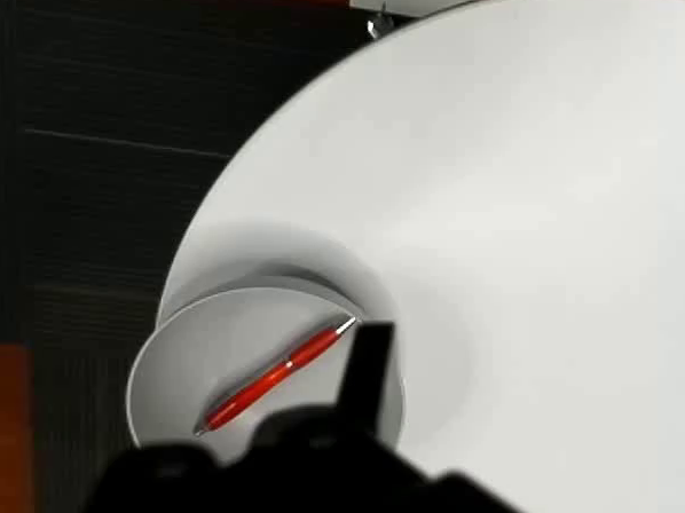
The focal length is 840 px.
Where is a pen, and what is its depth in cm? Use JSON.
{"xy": [276, 377], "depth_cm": 56.1}
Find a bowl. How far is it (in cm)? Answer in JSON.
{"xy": [175, 368], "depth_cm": 54.5}
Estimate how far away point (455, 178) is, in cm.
55.3
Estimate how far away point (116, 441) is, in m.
1.46
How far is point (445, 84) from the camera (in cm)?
52.4
